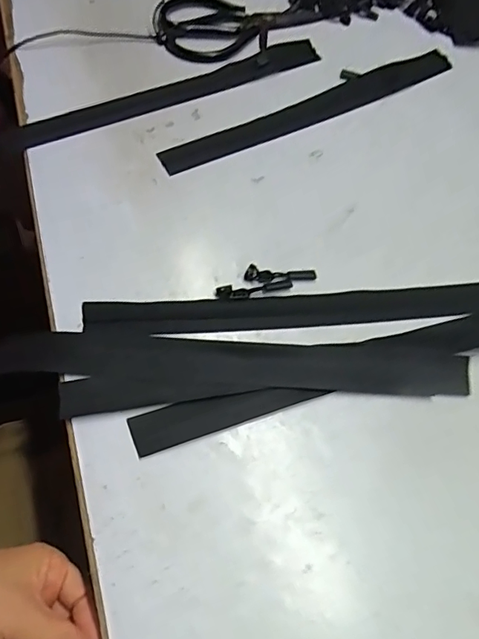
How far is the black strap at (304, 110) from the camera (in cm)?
50.8
